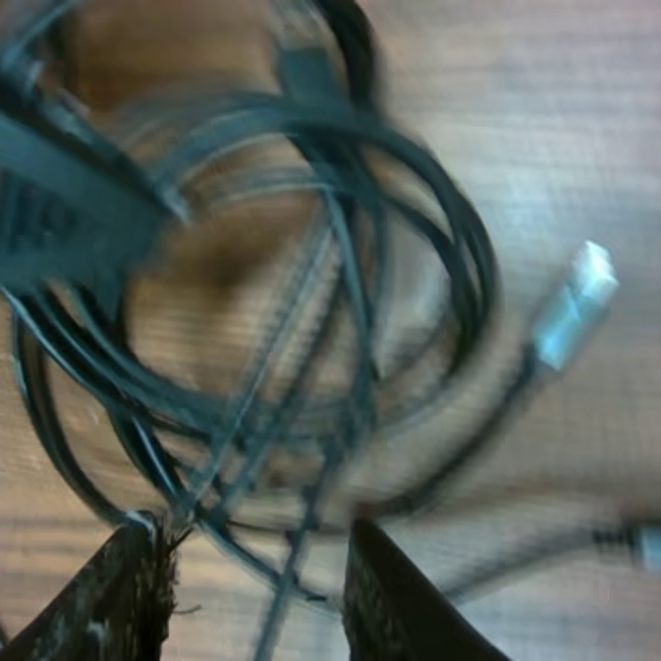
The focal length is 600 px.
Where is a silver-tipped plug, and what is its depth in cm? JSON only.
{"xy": [573, 311], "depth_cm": 16.5}
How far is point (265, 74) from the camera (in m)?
0.195
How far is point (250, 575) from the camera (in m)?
0.199
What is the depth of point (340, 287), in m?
0.186
